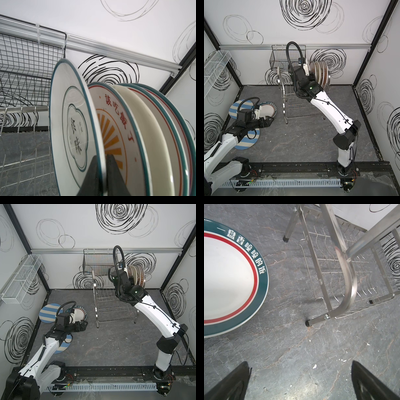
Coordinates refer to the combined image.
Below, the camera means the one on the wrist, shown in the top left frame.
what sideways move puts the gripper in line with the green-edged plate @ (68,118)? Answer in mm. Roughly 50 mm left.
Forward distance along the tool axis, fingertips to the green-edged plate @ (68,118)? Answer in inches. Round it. Approximately 3 in.
